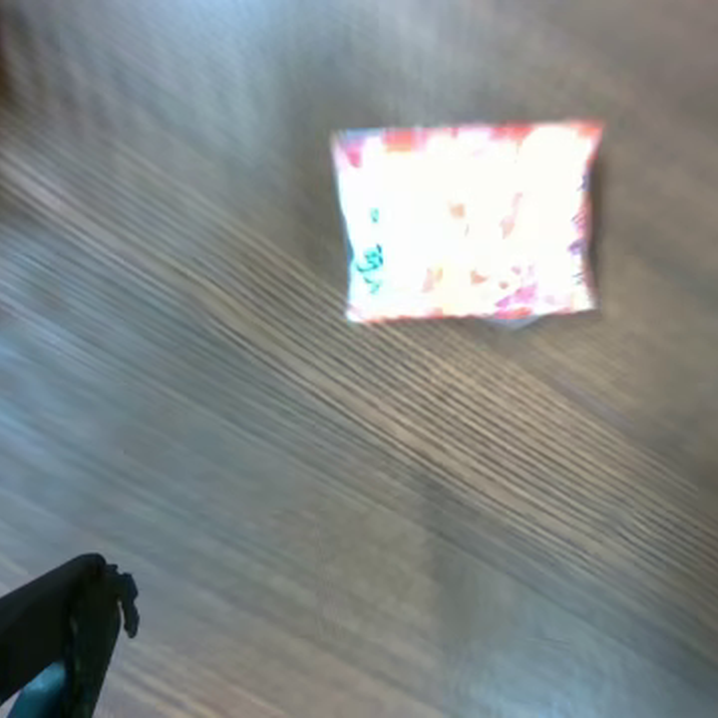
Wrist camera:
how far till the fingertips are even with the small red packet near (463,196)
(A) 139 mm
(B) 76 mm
A
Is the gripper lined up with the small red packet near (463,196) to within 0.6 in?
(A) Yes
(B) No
B
